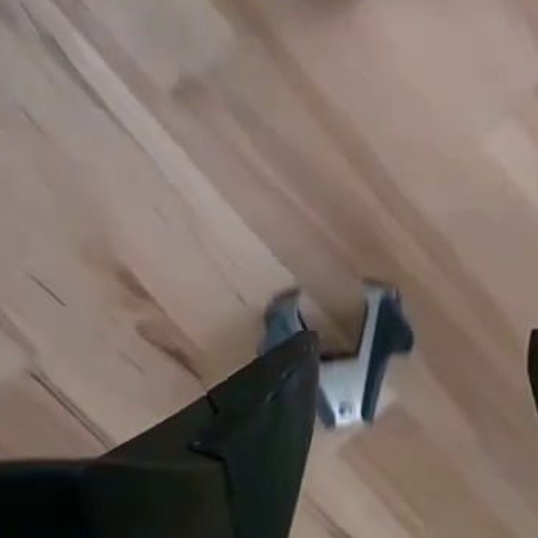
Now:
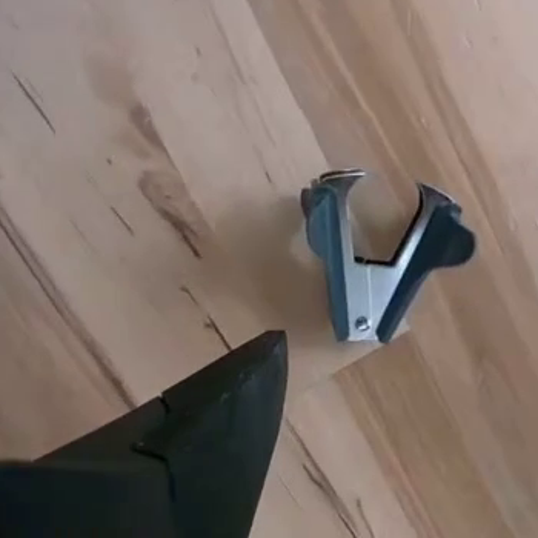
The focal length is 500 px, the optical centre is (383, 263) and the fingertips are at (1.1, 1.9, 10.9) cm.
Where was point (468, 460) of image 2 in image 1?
[481, 503]
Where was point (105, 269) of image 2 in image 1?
[127, 402]
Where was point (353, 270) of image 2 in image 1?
[325, 367]
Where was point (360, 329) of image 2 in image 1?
[345, 413]
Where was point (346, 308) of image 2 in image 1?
[325, 401]
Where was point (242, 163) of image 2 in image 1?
[214, 291]
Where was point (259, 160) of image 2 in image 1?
[228, 285]
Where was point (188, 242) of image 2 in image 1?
[187, 367]
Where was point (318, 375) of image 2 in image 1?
[324, 454]
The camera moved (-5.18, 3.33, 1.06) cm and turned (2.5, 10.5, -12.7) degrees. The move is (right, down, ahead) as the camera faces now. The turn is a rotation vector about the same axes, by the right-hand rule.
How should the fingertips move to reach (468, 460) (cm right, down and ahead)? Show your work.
Same point in image 1: (481, 503)
Lens distortion: small
Without the rotation = (481, 503) rotated by (-2.5, -10.5, 12.7) degrees = (332, 534)
Shift in x = 332 − 468 = -136 px
Pixels from centre = 332 − 383 = -51 px
Depth = (focal length × move right − pixels from centre × move ahead) ÷ shift = (500 × (-5.18) − (-51) × 1.06) ÷ (-136) = (-2590 − (-54.06)) ÷ (-136) = -2535.94 ÷ (-136) = 18.6 cm
Right of the camera = (x − centre x) × depth ÷ focal length = (468 − 383) × 18.6 ÷ 500 = 3.2 cm
Down from the camera = (y − centre y) × depth ÷ focal length = (460 − 263) × 18.6 ÷ 500 = 7.3 cm
Offset = (right, down, depth) − fingertips = (3.2, 7.3, 18.6) − (1.1, 1.9, 10.9) = (2.1, 5.4, 7.7) cm
Between the fingers? no
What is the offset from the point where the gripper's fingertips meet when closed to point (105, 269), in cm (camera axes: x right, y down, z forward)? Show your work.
Same point in image 1: (127, 402)
Lens distortion: small
Without the rotation = (127, 402) rotated by (-2.5, -10.5, 12.7) degrees = (-38, 366)
Shift in x = -38 − 105 = -143 px
Pixels from centre = -38 − 383 = -421 px
Depth = (focal length × move right − pixels from centre × move ahead) ÷ shift = (500 × (-5.18) − (-421) × 1.06) ÷ (-143) = (-2590 − (-446.26)) ÷ (-143) = -2143.74 ÷ (-143) = 15.0 cm
Right of the camera = (x − centre x) × depth ÷ focal length = (105 − 383) × 15.0 ÷ 500 = -8.3 cm
Down from the camera = (y − centre y) × depth ÷ focal length = (269 − 263) × 15.0 ÷ 500 = 0.2 cm
Offset = (right, down, depth) − fingertips = (-8.3, 0.2, 15.0) − (1.1, 1.9, 10.9) = (-9.4, -1.7, 4.1) cm
Between the fingers? no
